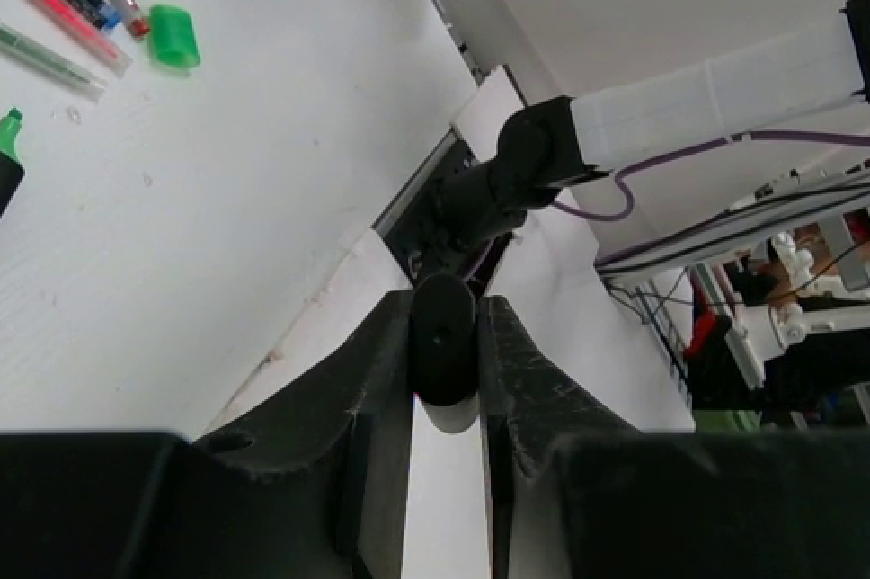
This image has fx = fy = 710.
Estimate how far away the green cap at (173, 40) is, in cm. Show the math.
Actual size ≈ 3.6 cm
Edges: (165, 5), (179, 66)
Apparent size = √((179 - 165)² + (66 - 5)²) = 63 px
Distance from the camera = focal length · actual size / apparent size = 710 · 3.6 / 63 = 40.6 cm
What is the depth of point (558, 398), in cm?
8.8
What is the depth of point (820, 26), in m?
0.447
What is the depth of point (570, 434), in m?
0.078
